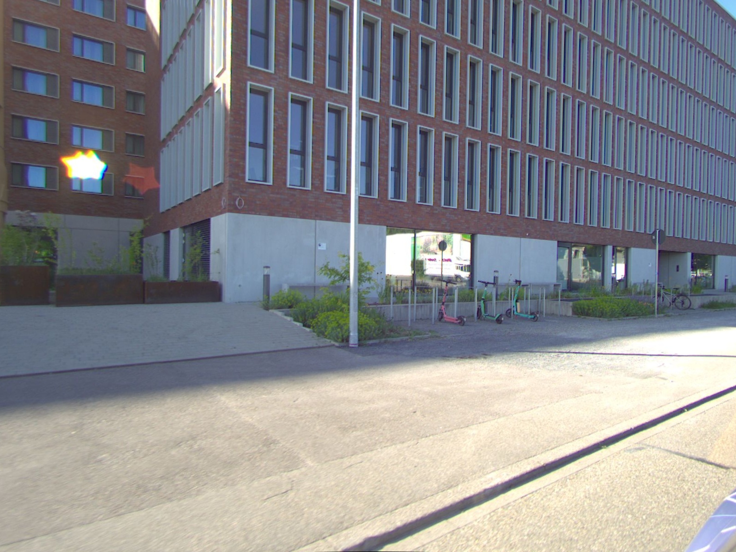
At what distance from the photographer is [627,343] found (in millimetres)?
9943

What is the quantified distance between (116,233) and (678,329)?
34.1 meters

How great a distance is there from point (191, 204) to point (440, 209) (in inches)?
381

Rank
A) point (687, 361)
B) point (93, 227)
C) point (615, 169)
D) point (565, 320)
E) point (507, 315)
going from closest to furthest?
point (687, 361) < point (565, 320) < point (507, 315) < point (615, 169) < point (93, 227)

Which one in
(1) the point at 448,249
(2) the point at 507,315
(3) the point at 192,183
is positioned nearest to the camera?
(2) the point at 507,315

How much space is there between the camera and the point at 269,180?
47.3 feet

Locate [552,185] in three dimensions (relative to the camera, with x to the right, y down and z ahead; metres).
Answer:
(9.21, -4.35, 22.63)

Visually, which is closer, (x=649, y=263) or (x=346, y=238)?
(x=346, y=238)

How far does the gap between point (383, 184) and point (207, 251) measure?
21.8 feet

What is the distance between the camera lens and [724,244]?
34657 mm

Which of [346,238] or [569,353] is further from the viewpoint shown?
[346,238]

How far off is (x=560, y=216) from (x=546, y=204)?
1399mm

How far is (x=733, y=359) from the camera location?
27.6 feet

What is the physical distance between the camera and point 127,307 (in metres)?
11.6

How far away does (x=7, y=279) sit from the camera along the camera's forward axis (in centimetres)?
1171

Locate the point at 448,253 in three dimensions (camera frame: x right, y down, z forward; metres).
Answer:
(3.77, -1.01, 21.43)

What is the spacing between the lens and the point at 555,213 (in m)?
22.5

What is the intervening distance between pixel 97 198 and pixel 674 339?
34853 mm

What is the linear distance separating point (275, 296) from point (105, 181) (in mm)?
27564

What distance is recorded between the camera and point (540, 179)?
21.9 meters

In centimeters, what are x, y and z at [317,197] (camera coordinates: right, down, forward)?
(-168, -252, 1525)

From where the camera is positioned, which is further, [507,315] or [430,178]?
[430,178]

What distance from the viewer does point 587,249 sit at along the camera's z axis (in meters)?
27.0
